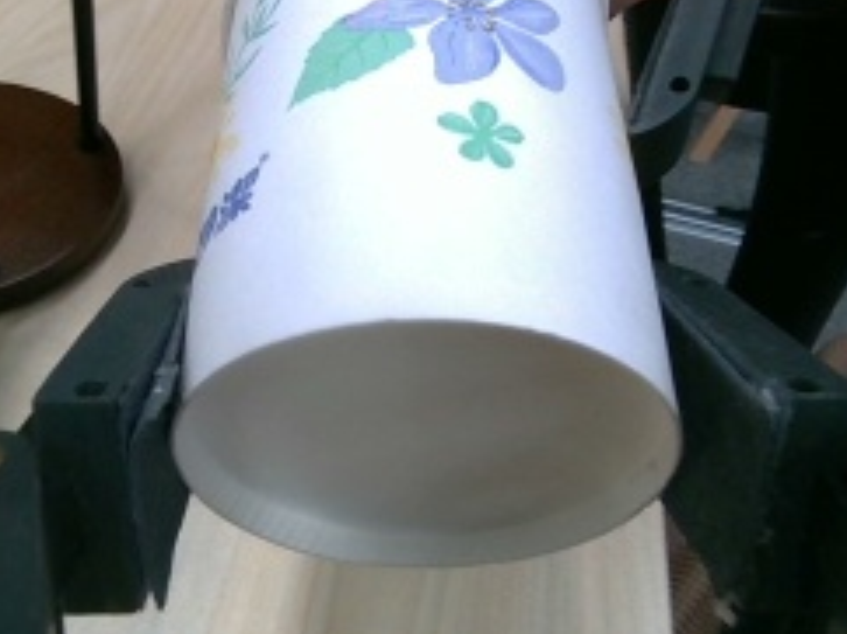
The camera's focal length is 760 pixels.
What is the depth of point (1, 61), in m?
0.307
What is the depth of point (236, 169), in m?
0.074
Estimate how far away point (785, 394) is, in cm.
6.1
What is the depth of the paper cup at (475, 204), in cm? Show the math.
Physical span ≈ 4.2 cm
Edges: (208, 204), (638, 204)
Span in the image = 638 - 208 = 430 px
Distance = focal length · physical span / span in the image = 760 · 4.2 / 430 = 7.4 cm
